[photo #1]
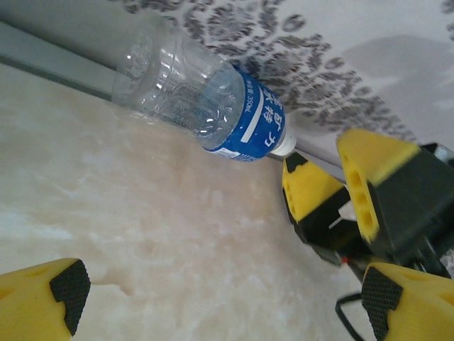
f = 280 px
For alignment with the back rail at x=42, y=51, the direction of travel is left.
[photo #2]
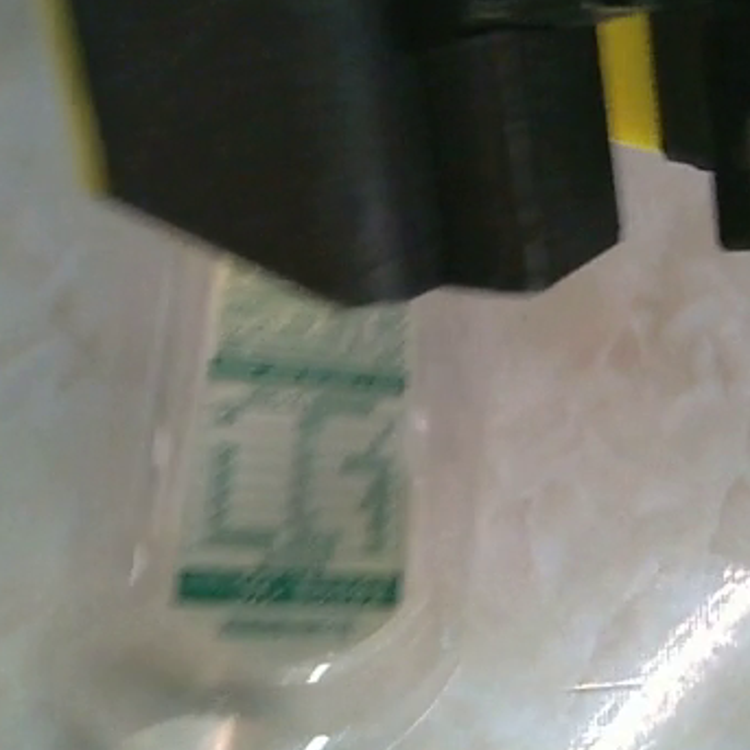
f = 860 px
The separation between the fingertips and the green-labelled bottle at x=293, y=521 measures 0.076 m.
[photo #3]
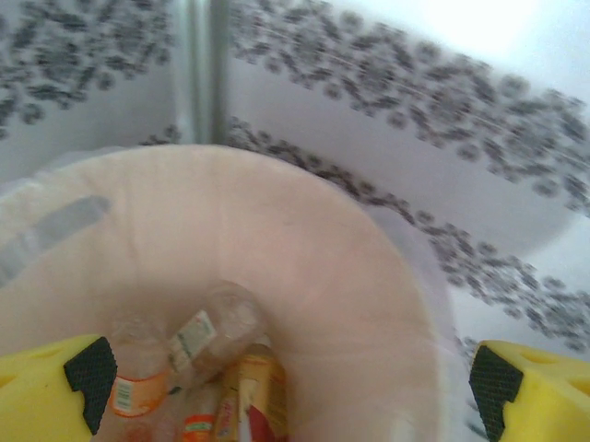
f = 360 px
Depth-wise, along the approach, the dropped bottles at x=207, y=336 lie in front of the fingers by 0.184 m.
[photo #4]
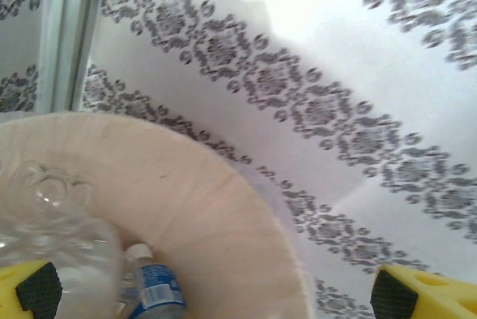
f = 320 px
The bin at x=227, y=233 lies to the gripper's right.
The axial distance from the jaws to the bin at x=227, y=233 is 0.169 m.
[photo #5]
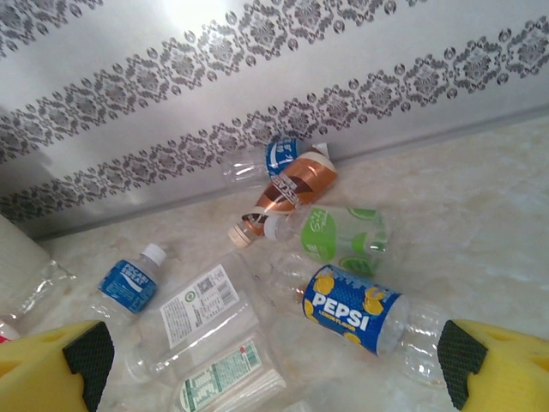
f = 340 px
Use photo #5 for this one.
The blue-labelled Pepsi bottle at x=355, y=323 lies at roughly 0.277 m from the camera.
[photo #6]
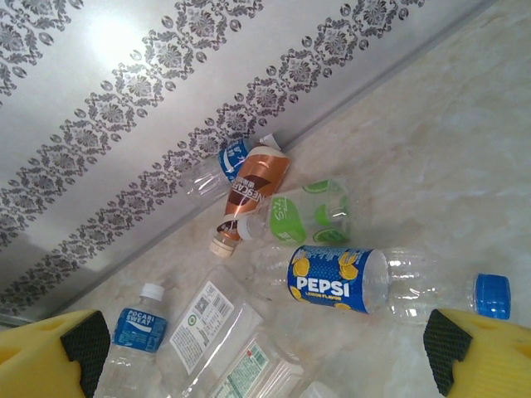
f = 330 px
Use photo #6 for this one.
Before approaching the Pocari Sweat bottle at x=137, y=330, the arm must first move 0.170 m left and 0.268 m down.
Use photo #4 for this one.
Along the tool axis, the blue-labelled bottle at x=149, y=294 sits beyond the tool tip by 0.150 m.
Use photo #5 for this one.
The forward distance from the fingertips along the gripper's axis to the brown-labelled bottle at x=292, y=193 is 0.327 m.
